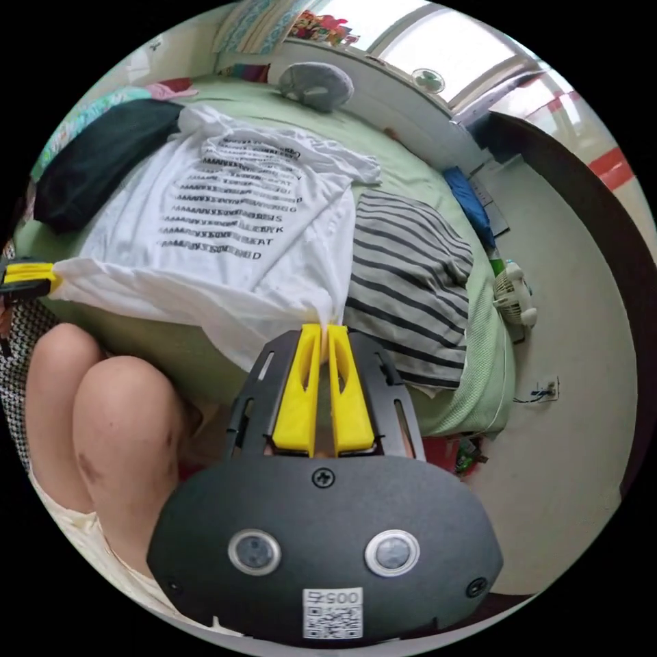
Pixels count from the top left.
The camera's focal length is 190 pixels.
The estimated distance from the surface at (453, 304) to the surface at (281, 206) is 35 centimetres.
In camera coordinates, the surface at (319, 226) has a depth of 27 centimetres.
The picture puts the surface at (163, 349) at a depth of 18 centimetres.
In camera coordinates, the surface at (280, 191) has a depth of 28 centimetres.
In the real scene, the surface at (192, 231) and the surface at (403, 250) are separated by 33 centimetres, point to point.
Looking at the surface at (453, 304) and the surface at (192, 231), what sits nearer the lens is the surface at (192, 231).
